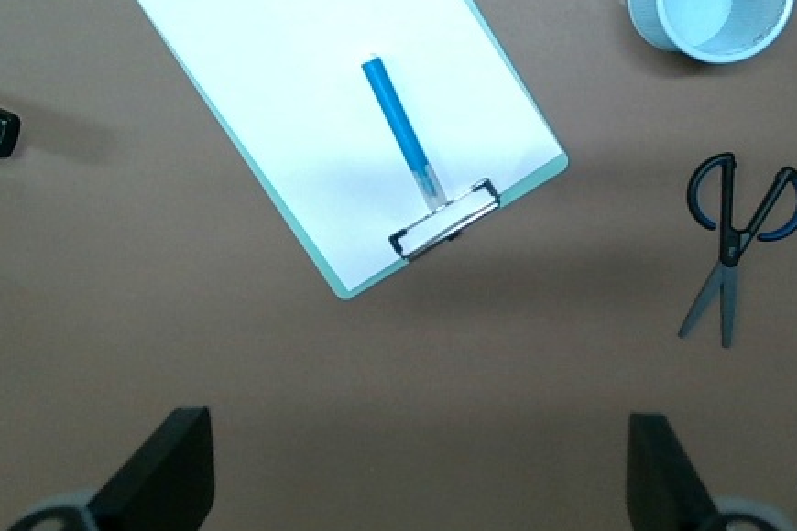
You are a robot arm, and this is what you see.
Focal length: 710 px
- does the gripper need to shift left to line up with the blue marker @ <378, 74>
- Yes
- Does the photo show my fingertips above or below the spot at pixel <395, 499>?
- Above
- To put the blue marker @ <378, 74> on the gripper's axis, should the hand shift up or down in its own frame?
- Up
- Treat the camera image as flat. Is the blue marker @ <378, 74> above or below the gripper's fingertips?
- Above
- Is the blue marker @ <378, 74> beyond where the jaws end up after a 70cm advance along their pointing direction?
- No
